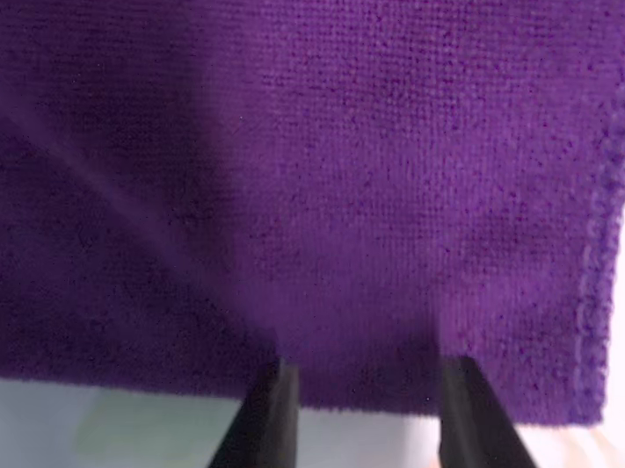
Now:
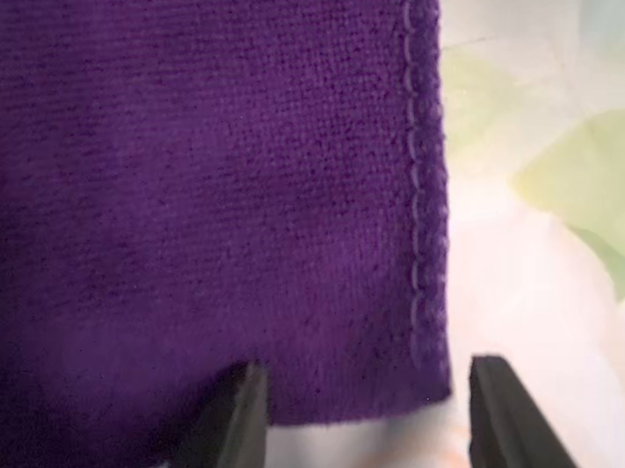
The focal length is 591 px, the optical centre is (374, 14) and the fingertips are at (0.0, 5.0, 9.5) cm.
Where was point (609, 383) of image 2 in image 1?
out of view
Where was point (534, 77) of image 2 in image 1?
out of view
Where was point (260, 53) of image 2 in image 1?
[465, 111]
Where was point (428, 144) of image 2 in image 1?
[611, 203]
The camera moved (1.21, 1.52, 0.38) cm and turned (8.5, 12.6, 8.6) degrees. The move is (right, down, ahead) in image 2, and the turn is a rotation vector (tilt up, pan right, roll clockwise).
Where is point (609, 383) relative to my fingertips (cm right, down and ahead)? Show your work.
Match in image 1: out of view, so can't triangulate
Depth ≈ 10.6 cm
Right of the camera ≈ 4.2 cm
Down from the camera ≈ 6.2 cm
Offset = (right, down, depth) - fingertips = (4.2, 6.2, 10.6) - (0.0, 5.0, 9.5) = (4.2, 1.2, 1.1) cm
Between the fingers? maybe
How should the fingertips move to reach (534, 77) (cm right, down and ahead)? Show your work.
Match in image 1: out of view, so can't triangulate
Depth ≈ 9.8 cm
Right of the camera = (x - centre x) · depth / focal length = (534 - 374) · 9.8 / 591 = 2.7 cm
Down from the camera = (y - centre y) · depth / focal length = (77 - 14) · 9.8 / 591 = 1.0 cm
Offset = (right, down, depth) - fingertips = (2.7, 1.0, 9.8) - (0.0, 5.0, 9.5) = (2.7, -4.0, 0.3) cm
Between the fingers? no
